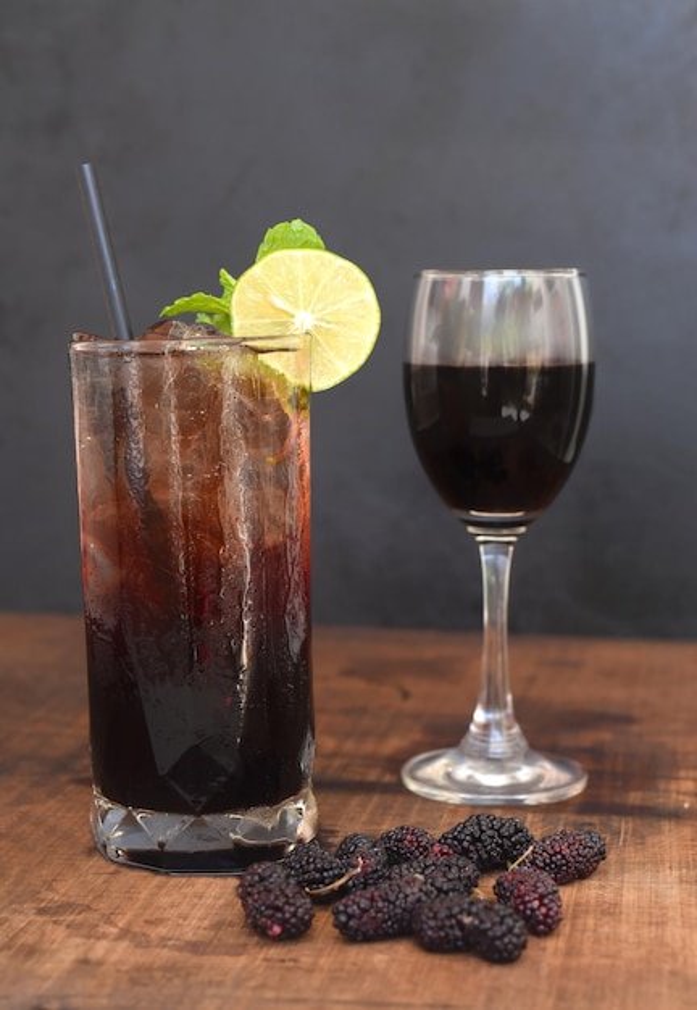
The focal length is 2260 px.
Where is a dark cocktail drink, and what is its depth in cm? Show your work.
Location: (197, 594)
Endpoints: (187, 333), (207, 865)
Size in the image = √((207 − 187)² + (865 − 333)²) = 532 px
Real size ≈ 14.0 cm
Distance = focal length × real size ÷ size in the image = 2260 × 14.0 ÷ 532 = 59.5 cm
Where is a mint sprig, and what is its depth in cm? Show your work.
Location: (228, 283)
Endpoints: (162, 315), (310, 225)
Size in the image = √((310 − 162)² + (315 − 225)²) = 173 px
Real size ≈ 4.7 cm
Distance = focal length × real size ÷ size in the image = 2260 × 4.7 ÷ 173 = 61.4 cm
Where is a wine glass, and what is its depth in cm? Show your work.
Location: (499, 478)
Endpoints: (494, 802), (499, 270)
Size in the image = √((499 − 494)² + (802 − 270)²) = 532 px
Real size ≈ 15.7 cm
Distance = focal length × real size ÷ size in the image = 2260 × 15.7 ÷ 532 = 66.7 cm
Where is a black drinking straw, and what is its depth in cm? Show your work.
Location: (105, 254)
Endpoints: (84, 163), (125, 339)
Size in the image = √((125 − 84)² + (339 − 163)²) = 181 px
Real size ≈ 5.1 cm
Distance = focal length × real size ÷ size in the image = 2260 × 5.1 ÷ 181 = 63.7 cm
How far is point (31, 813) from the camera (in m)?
0.639
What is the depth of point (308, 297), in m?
0.610
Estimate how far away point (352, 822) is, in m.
0.631
